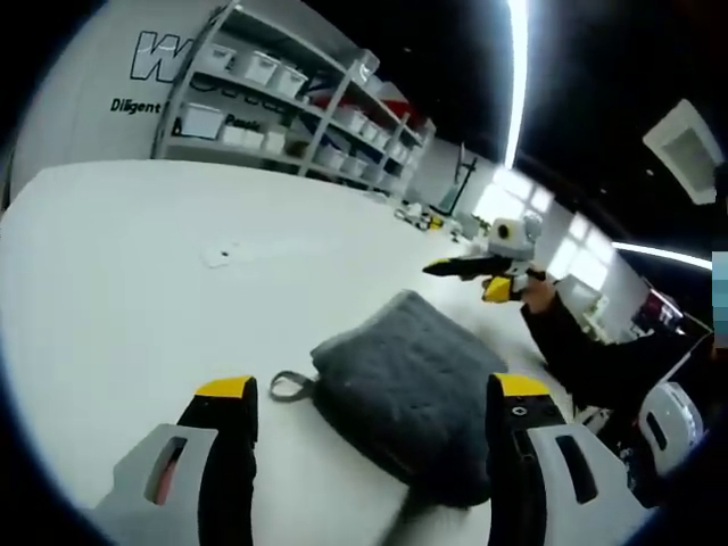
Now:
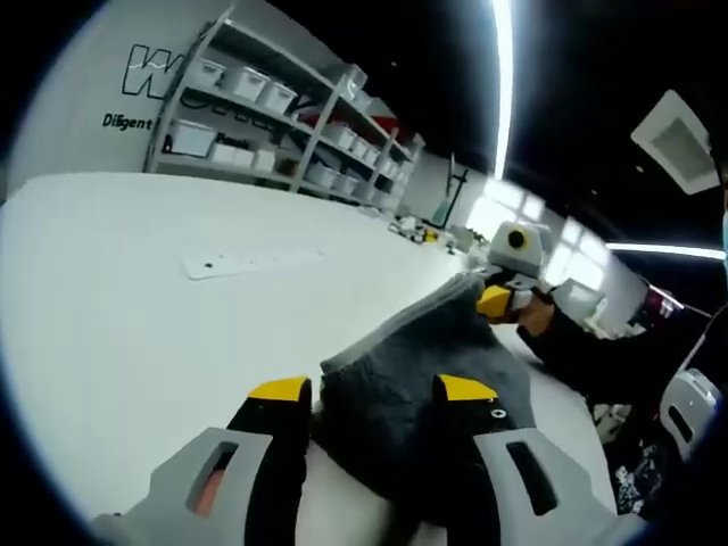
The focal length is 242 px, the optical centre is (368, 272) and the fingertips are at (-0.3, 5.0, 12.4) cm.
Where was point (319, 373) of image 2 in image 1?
[309, 361]
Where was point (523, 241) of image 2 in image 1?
[508, 233]
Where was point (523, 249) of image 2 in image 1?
[509, 239]
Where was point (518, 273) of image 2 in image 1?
[512, 260]
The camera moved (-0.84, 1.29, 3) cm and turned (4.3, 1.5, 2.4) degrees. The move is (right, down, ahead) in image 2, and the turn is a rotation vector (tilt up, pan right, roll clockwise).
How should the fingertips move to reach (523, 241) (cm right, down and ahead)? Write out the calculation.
In image 1: (508, 233)
Lens distortion: too large to triangulate
Depth ≈ 26.6 cm
Right of the camera ≈ 20.2 cm
Down from the camera ≈ -4.0 cm
Offset = (right, down, depth) − fingertips = (20.2, -4.0, 26.6) − (-0.3, 5.0, 12.4) = (20.5, -9.0, 14.2) cm
Between the fingers? no
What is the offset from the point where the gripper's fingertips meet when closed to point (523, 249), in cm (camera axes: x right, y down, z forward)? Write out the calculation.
In image 1: (509, 239)
Lens distortion: too large to triangulate
Depth ≈ 26.7 cm
Right of the camera ≈ 20.2 cm
Down from the camera ≈ -2.9 cm
Offset = (right, down, depth) − fingertips = (20.2, -2.9, 26.7) − (-0.3, 5.0, 12.4) = (20.5, -7.9, 14.3) cm
Between the fingers? no
